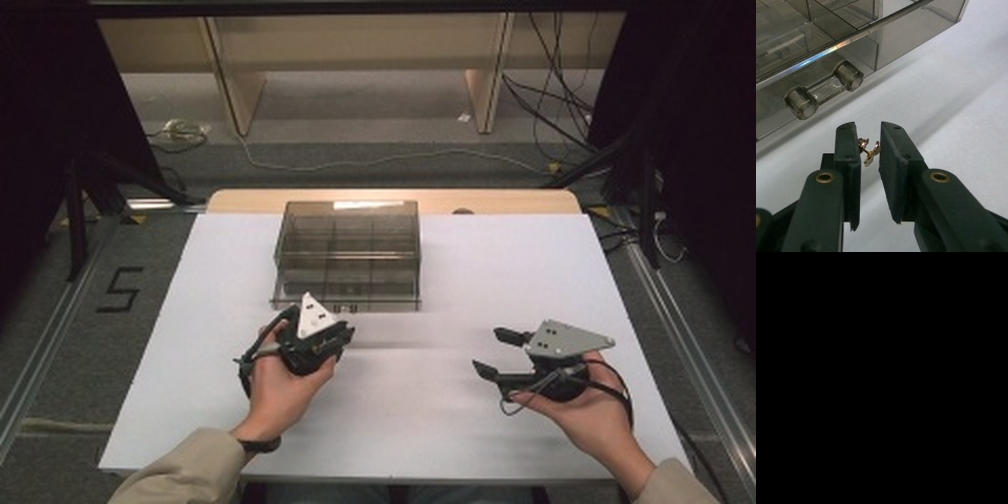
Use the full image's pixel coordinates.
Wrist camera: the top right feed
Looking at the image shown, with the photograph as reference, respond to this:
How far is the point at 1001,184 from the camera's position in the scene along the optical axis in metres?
0.165

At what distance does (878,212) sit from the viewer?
0.146 meters

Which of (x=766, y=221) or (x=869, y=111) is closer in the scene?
(x=766, y=221)

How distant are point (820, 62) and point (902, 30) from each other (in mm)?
50

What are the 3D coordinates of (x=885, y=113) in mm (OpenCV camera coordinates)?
(2, -10, 197)

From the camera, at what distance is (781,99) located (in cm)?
8.9

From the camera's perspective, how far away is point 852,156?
7.7cm

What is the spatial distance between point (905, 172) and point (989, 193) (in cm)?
11.0

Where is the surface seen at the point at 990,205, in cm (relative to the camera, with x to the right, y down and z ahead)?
(6.8, 5.0, 15.5)

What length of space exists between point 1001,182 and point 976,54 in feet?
0.477

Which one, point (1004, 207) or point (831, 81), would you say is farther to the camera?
point (1004, 207)

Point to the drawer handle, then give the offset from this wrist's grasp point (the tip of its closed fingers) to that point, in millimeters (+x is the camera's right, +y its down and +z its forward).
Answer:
(823, 88), offset (-19, -23, -17)

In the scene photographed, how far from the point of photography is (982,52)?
0.257m

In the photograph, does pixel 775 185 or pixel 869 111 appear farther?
pixel 869 111

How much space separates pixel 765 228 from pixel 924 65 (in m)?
0.219

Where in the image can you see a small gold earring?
[868,153]

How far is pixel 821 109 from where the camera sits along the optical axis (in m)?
0.195

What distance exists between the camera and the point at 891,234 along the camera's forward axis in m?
0.139

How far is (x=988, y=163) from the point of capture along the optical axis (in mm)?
175
